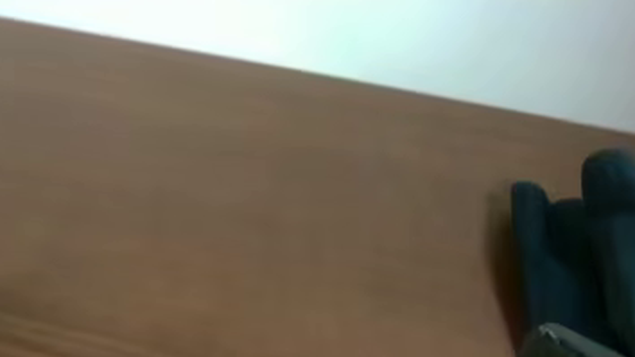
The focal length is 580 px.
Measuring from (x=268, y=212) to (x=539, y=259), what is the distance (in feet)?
0.583

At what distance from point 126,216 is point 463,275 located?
22.8cm

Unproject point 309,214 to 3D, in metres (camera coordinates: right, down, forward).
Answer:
(-0.007, 0.026, 0.419)

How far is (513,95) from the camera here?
638 mm

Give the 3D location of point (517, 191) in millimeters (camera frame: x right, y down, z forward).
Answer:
(146, 10, 454)

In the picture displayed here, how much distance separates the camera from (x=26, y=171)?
0.390 m

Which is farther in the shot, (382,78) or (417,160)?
(382,78)

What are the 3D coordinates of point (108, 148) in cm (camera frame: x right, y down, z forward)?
(-16.2, -2.4, 43.5)

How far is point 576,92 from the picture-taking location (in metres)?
0.636

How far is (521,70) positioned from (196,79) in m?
0.326

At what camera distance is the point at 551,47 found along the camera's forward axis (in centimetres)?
60.9

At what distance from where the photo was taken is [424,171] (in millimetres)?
504

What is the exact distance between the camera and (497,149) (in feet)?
1.846

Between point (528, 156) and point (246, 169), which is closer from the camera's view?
point (246, 169)

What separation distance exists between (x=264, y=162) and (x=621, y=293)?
0.838 ft

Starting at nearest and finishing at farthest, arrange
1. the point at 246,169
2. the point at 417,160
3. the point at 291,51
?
the point at 246,169, the point at 417,160, the point at 291,51

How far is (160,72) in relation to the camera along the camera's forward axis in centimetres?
55.7

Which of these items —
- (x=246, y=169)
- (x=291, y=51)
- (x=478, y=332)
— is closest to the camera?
(x=478, y=332)

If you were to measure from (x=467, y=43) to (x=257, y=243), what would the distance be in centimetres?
34.2

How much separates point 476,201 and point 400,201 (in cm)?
6.5

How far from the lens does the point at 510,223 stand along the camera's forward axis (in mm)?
465

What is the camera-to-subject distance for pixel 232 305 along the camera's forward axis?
1.082ft

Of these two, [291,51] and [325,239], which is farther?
[291,51]
